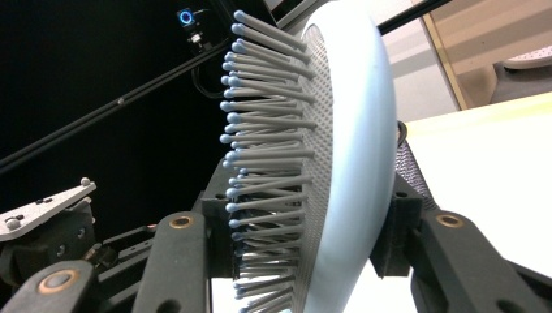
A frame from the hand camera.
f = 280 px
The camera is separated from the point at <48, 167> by 109.8 centimeters.
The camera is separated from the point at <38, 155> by 106.9 centimeters.
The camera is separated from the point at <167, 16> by 140.1 centimeters.
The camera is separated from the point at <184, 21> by 144.0 centimeters.
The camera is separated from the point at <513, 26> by 106.9 centimeters.
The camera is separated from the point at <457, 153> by 32.5 centimeters.
